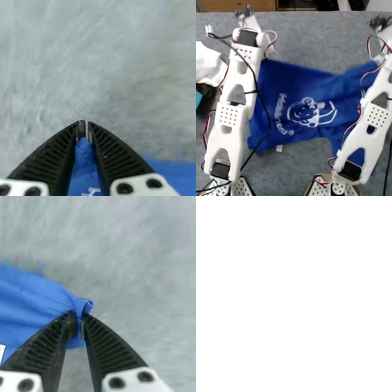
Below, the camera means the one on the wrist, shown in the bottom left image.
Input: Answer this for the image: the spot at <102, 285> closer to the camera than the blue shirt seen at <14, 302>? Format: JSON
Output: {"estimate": false}
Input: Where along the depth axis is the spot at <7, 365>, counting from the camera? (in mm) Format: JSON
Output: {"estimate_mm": 82}
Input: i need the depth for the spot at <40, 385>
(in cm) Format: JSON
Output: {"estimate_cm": 7.3}
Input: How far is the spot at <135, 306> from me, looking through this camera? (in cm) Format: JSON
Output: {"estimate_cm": 23.9}
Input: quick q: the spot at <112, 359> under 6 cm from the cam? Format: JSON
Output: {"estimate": false}
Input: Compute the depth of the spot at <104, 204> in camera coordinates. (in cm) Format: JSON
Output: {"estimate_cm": 20.4}
